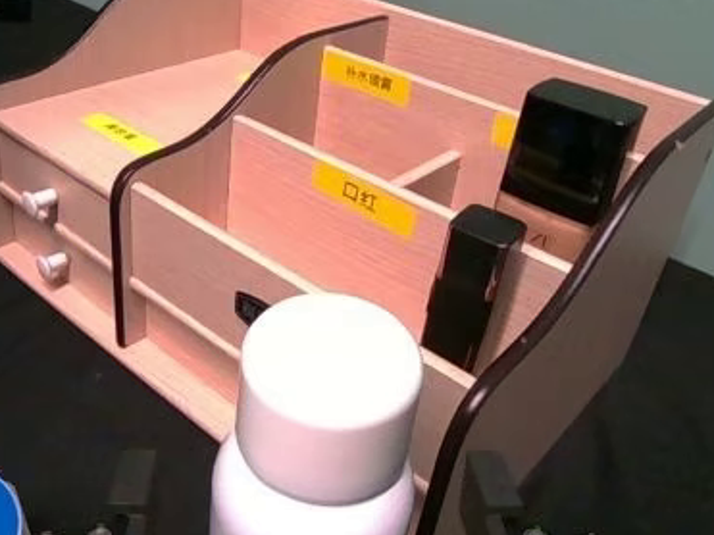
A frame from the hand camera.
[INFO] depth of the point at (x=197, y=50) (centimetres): 43.8
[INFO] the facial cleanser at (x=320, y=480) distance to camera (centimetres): 14.1
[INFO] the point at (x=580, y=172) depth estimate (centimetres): 27.4
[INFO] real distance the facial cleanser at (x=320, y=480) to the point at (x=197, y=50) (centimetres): 35.2
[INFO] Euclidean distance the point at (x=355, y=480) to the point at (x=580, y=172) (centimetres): 16.9
